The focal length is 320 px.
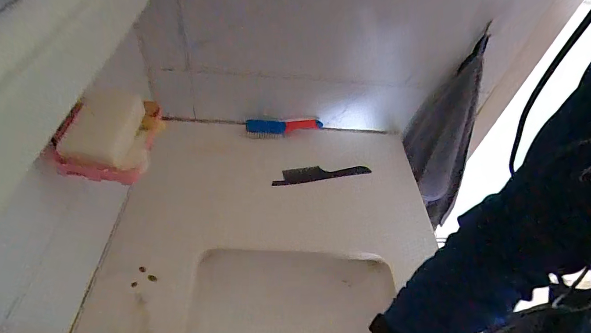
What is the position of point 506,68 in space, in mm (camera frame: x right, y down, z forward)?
(391, -182, 605)

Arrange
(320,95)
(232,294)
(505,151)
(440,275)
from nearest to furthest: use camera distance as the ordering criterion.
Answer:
(440,275), (232,294), (320,95), (505,151)

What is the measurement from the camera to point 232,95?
2.102 feet

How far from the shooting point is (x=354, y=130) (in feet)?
2.366

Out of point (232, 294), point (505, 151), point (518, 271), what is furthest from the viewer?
point (505, 151)

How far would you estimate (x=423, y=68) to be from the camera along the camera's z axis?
0.624 metres

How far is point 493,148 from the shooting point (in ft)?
2.517

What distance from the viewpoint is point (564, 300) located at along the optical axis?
294 millimetres

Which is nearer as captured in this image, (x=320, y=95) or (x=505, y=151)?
(x=320, y=95)

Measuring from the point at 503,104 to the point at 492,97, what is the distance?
0.134 ft

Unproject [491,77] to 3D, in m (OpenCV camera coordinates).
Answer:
(0.365, -0.166, 0.607)

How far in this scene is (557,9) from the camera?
0.542 meters

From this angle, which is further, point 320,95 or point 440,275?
point 320,95

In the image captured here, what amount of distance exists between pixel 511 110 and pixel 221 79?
24.06 inches

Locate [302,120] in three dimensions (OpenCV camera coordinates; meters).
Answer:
(0.014, -0.101, 0.700)

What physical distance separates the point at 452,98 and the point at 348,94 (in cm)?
19.5

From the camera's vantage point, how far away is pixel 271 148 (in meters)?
0.665

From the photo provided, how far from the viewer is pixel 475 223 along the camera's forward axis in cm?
33.4

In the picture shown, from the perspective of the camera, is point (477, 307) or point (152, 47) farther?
point (152, 47)

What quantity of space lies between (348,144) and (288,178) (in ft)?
0.563

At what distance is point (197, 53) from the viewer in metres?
0.544

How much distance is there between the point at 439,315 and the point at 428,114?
1.360 feet

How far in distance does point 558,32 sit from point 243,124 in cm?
59.7
